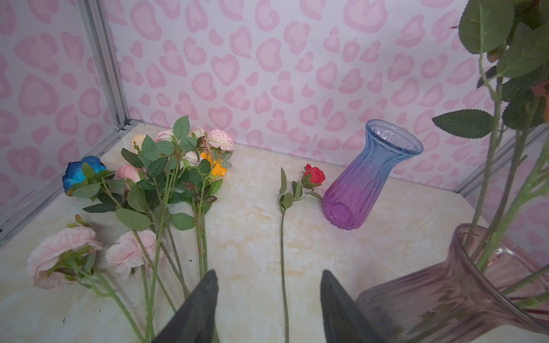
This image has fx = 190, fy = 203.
Query: Reading the camera's view from left to right, is the gripper reached before the single red rose at (x=314, y=174)?
Result: yes
Query: Suppose the picture is shown in a mirror. Does the purple-blue vase at (x=368, y=178) then appear on the right?
Result: no
